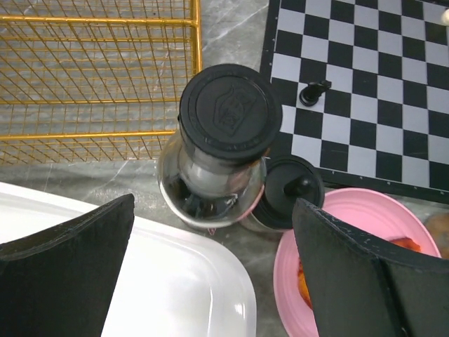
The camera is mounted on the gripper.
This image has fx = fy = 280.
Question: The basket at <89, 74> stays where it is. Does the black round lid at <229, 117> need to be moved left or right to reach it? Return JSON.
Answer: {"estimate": "left"}

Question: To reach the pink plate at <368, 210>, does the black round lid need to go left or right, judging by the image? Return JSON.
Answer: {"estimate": "right"}

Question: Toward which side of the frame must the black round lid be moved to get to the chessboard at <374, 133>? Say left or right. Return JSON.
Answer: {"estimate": "right"}

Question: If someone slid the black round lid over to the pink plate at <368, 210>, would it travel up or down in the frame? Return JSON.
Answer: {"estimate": "down"}

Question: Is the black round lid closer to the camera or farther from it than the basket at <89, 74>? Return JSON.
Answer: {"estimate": "closer"}

